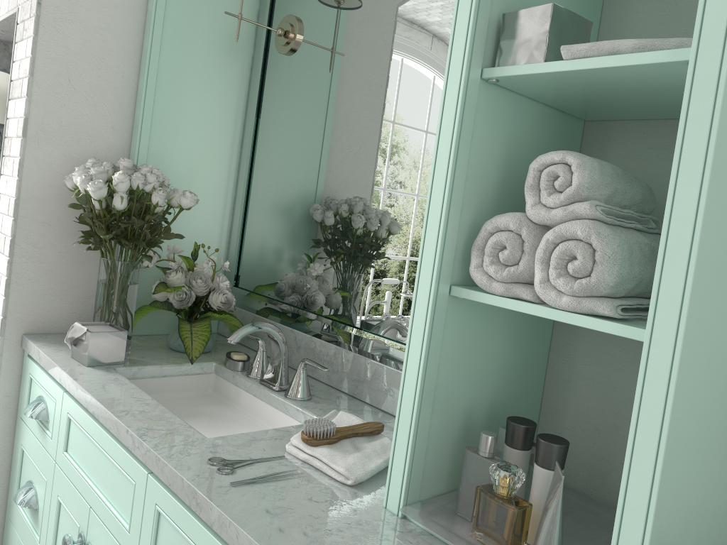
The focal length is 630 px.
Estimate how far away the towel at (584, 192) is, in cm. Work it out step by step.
Endpoints: (524, 187), (654, 195)
Actual size ≈ 24.1 cm
Size in the image = √((654 - 524)² + (195 - 187)²) = 130 px
Depth = focal length · actual size / size in the image = 630 · 24.1 / 130 = 116.8 cm
